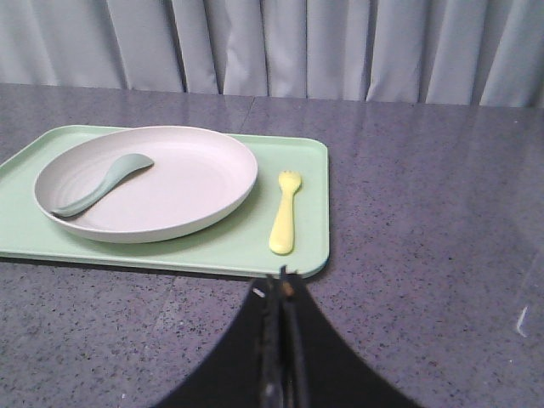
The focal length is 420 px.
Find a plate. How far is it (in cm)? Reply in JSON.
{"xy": [202, 173], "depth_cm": 48.9}
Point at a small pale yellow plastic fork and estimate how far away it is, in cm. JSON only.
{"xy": [282, 235], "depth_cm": 38.9}
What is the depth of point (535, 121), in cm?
65.6
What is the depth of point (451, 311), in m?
0.326
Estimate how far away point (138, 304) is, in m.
0.329
